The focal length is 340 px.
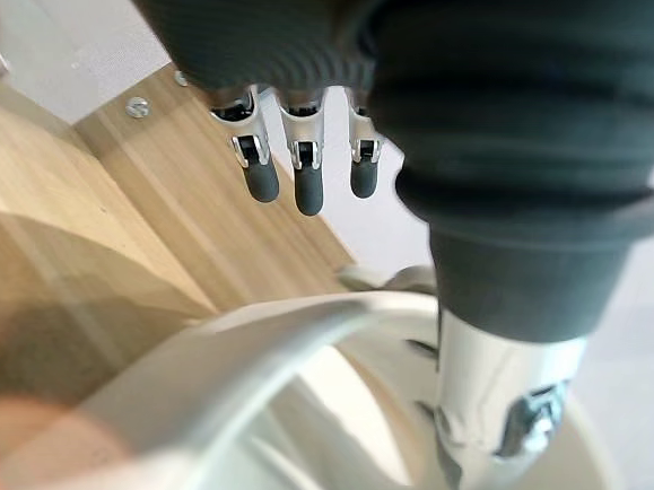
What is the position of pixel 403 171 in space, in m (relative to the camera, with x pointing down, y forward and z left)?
(-0.014, 0.065, -0.015)

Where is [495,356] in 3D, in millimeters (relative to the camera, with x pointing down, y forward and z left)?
(21, 62, -31)

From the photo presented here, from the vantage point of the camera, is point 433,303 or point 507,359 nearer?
point 507,359

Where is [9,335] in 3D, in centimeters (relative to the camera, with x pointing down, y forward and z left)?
(1.5, 5.8, 5.4)

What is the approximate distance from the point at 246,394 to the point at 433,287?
70 millimetres

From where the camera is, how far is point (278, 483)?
0.373 feet

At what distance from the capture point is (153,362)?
74 millimetres

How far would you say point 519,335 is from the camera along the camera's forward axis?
0.061 metres

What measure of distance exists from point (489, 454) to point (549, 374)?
2.7 centimetres

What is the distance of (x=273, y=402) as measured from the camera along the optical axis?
0.410 feet

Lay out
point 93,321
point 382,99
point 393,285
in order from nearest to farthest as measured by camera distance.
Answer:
point 382,99, point 93,321, point 393,285

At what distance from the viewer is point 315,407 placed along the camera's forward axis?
0.405 feet

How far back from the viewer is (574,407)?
12.5 cm

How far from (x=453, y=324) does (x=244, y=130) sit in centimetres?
9.2

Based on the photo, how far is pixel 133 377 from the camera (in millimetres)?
70

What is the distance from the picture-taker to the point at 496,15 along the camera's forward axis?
0.135 feet

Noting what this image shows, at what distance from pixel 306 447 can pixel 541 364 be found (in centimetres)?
9.1

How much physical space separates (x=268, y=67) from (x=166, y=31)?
0.019 meters

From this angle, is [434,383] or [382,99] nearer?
[382,99]

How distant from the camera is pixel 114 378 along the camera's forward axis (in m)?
0.070

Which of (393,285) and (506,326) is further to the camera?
(393,285)

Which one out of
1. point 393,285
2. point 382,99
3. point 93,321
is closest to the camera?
point 382,99

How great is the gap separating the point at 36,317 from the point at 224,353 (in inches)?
1.39
